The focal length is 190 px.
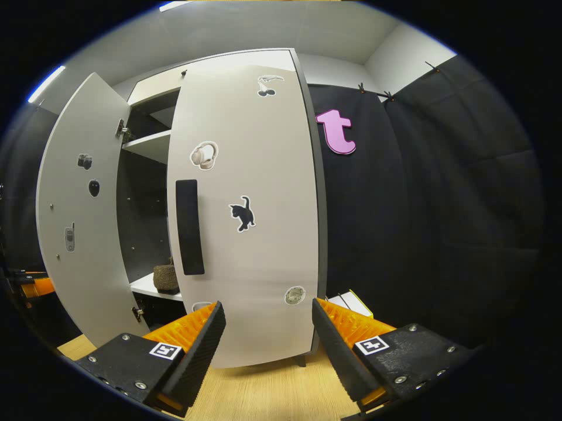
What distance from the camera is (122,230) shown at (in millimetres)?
407

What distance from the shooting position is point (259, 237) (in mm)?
362

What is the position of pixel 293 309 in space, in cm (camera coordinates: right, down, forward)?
(3.2, 25.1, 37.0)

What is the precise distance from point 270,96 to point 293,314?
58.1 centimetres

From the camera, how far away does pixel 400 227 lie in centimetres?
90.3

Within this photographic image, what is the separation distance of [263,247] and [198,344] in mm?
289

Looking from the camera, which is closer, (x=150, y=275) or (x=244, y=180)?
(x=244, y=180)

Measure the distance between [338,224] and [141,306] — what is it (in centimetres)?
94.1

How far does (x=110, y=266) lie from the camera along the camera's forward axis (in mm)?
324

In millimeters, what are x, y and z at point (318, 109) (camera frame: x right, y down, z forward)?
(237, -683, 962)

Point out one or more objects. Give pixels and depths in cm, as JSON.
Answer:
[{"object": "shoe cabinet", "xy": [151, 146], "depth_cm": 45.3}, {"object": "book-like box", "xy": [356, 303], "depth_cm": 46.1}]

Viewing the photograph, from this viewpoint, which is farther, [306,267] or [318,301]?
[306,267]

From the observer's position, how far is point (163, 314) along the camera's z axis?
48.8 cm

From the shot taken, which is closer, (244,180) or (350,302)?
(244,180)

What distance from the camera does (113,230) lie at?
36.6 centimetres

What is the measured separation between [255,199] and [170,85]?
541 millimetres

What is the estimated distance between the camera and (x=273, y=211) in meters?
0.369

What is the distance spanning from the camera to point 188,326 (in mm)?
93
